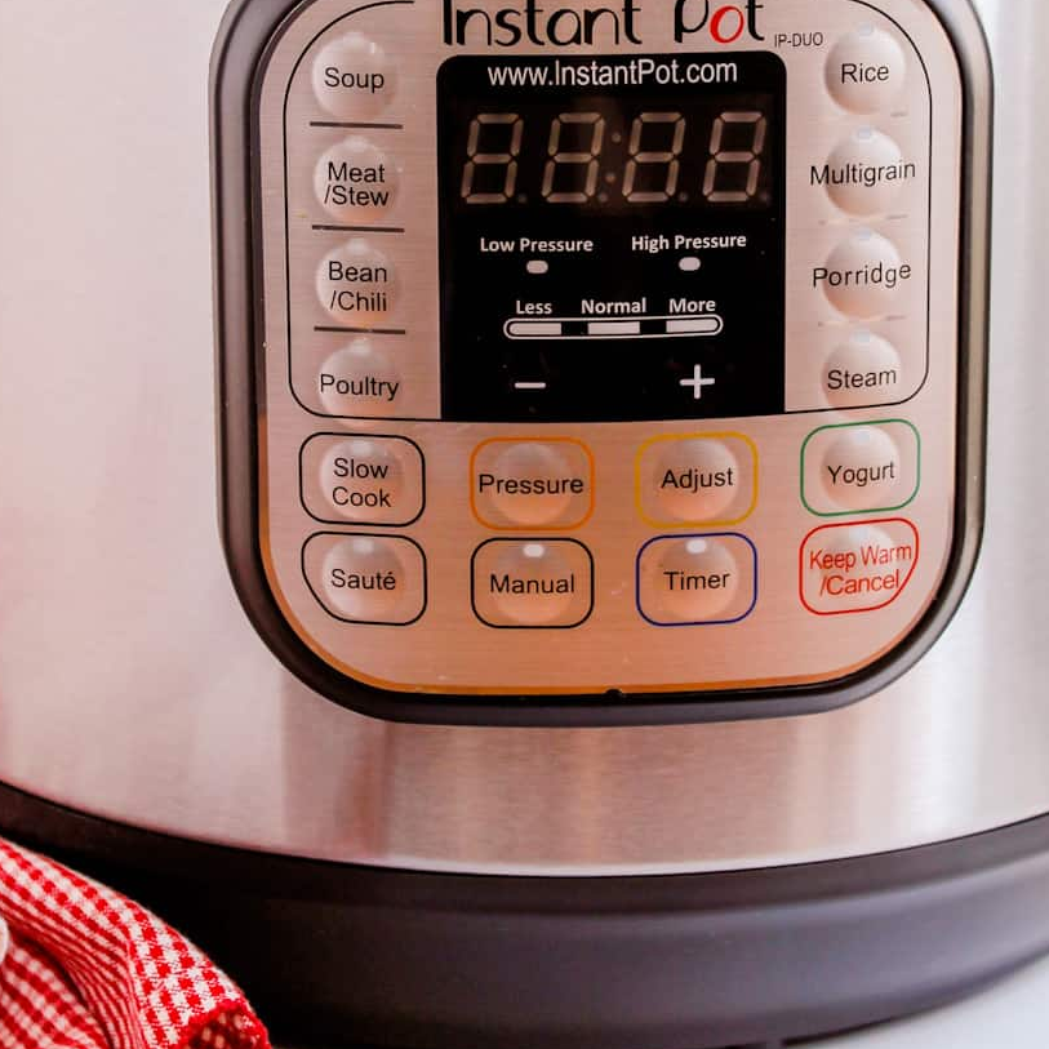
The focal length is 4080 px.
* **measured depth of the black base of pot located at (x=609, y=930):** 29.5 in
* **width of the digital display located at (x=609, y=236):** 2.4 in
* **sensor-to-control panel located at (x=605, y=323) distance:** 28.5 in
